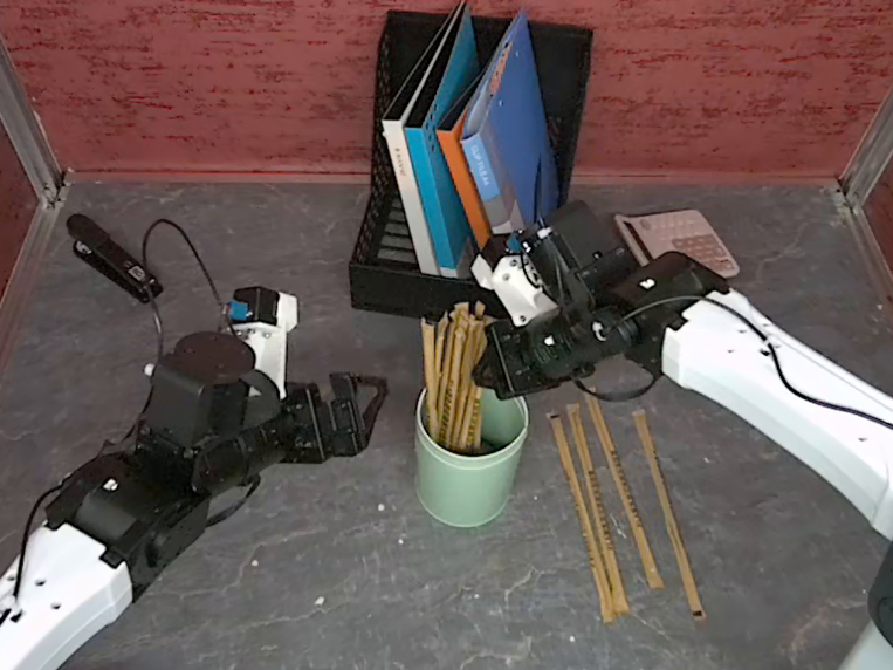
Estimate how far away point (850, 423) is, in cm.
49.7
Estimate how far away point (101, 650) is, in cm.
82.9
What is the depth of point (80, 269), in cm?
112.3
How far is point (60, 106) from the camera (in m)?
1.168
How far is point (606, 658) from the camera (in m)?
0.826
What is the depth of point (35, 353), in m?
1.044
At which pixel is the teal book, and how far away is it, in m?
(437, 203), 0.924 m
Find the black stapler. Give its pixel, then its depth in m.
(93, 246), 1.109 m
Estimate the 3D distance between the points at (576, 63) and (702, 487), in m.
0.516
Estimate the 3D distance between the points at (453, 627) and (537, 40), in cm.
67.2
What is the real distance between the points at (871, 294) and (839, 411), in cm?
73.4
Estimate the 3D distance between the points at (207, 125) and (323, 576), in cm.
63.8
